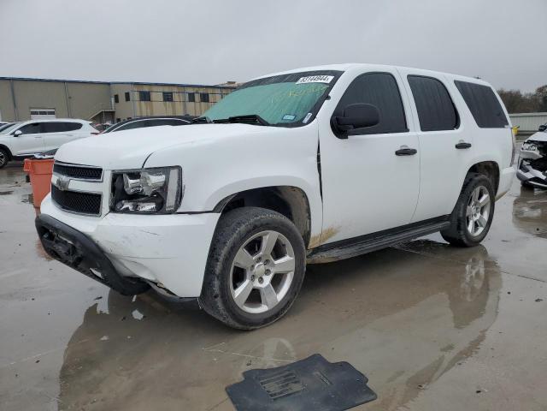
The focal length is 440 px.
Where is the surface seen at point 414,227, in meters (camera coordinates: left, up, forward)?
(-1.39, -0.21, 4.35)

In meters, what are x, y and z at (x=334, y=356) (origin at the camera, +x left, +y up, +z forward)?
(-0.39, -0.96, 2.81)

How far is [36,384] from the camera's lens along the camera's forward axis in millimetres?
2611

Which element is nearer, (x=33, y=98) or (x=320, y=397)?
(x=320, y=397)

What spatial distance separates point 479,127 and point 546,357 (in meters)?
2.75

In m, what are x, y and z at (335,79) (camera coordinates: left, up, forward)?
(-0.50, 1.02, 3.59)

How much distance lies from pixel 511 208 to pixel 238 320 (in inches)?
243

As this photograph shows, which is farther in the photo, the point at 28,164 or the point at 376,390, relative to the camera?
the point at 28,164

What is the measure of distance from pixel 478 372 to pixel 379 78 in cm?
249

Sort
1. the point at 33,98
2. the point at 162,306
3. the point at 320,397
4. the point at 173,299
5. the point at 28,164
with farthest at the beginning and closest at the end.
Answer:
the point at 33,98 → the point at 28,164 → the point at 162,306 → the point at 173,299 → the point at 320,397

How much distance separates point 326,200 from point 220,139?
983 millimetres

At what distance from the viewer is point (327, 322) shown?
329cm

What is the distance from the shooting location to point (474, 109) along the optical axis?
4.82 meters

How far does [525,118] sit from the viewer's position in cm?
3266

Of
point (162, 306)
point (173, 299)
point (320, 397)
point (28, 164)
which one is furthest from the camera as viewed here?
point (28, 164)

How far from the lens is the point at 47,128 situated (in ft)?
52.2

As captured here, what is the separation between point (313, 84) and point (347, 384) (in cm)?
231

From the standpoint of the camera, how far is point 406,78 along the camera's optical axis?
13.6 feet

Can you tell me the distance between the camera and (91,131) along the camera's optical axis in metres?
16.7

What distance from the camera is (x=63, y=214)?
9.97ft

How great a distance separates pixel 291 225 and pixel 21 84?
45576 mm

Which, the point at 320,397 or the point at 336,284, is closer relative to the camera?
the point at 320,397

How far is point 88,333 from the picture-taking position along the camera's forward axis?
322cm
